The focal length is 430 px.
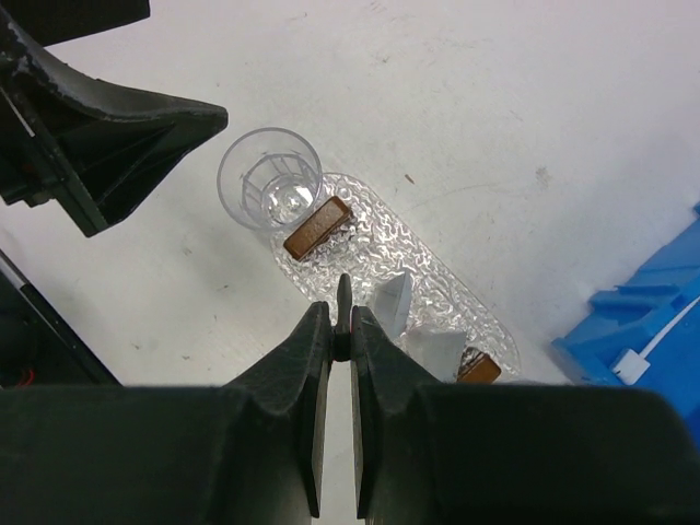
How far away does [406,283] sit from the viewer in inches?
9.72

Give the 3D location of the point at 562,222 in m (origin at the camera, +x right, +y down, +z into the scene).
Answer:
(0.207, -0.037, 0.413)

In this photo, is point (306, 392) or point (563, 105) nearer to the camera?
point (306, 392)

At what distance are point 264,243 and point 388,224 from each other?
124mm

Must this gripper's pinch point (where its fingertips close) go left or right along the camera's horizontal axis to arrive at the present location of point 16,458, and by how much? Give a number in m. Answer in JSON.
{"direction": "left", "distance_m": 0.020}

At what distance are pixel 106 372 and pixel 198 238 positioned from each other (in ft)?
0.530

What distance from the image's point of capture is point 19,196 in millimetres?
168

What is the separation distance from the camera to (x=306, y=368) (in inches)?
3.48

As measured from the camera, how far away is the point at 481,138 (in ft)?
1.385

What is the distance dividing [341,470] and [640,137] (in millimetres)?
432

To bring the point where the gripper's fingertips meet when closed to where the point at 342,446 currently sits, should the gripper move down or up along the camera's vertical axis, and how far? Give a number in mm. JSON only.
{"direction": "down", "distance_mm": 158}

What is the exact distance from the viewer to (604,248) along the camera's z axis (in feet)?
1.345

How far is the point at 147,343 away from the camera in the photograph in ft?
1.391

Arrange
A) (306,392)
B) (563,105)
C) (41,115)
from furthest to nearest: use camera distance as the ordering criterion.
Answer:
(563,105) > (41,115) > (306,392)

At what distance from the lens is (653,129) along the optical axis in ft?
1.361

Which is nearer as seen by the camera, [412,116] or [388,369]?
[388,369]

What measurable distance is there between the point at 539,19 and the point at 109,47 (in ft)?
1.450

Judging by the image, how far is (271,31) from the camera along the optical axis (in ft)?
1.439

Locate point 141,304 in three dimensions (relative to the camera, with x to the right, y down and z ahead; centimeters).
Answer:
(-20.5, 4.4, 42.7)

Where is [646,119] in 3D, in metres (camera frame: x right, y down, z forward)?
(0.292, -0.138, 0.416)

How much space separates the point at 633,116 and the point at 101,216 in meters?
0.467

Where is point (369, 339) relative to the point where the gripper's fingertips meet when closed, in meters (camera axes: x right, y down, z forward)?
(0.008, 0.001, -0.042)

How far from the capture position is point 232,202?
0.349 metres

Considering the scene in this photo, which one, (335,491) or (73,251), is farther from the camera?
(73,251)

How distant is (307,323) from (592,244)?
1.249 ft

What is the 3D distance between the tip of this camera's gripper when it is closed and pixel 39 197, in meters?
0.133

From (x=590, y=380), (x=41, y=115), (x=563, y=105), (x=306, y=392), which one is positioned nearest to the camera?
(x=306, y=392)
